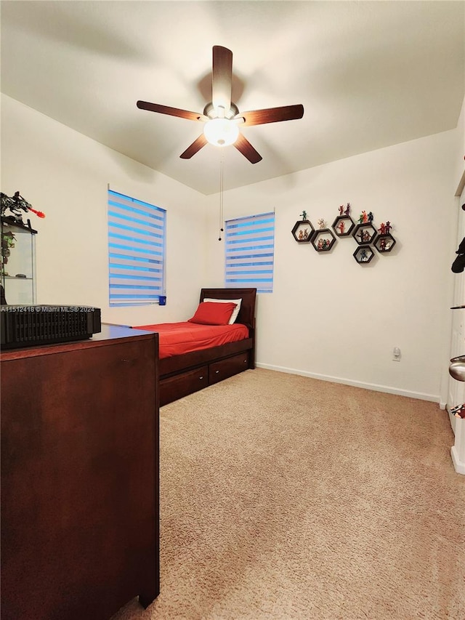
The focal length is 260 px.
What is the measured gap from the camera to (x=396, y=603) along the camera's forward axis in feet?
2.93

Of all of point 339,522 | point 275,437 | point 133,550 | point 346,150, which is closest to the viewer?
point 133,550

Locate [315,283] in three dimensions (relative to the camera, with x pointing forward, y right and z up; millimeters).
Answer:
(3330, 1064, 344)

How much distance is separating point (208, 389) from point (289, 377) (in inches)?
43.1

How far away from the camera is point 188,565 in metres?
1.02

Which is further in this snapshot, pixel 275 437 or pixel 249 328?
pixel 249 328

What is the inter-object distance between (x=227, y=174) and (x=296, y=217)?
1.10 meters

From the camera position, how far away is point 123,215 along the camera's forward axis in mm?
3164

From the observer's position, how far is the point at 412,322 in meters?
2.74

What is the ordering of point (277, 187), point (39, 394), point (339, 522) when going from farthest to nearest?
1. point (277, 187)
2. point (339, 522)
3. point (39, 394)

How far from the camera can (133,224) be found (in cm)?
328

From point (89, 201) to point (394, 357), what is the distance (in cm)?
370

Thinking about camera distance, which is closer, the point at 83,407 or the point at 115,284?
the point at 83,407

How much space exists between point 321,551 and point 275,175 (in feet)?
12.3

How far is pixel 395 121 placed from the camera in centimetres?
240

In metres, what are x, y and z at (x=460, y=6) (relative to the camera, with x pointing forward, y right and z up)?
(1.46, 1.27, 1.70)

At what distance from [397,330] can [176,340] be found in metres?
2.35

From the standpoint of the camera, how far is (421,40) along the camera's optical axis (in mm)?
1642

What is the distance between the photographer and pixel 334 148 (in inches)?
113

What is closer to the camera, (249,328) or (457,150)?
(457,150)

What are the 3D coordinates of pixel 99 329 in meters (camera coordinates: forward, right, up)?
(0.73, -0.37, -0.05)

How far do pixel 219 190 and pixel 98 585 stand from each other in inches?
168

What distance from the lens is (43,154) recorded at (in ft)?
7.96
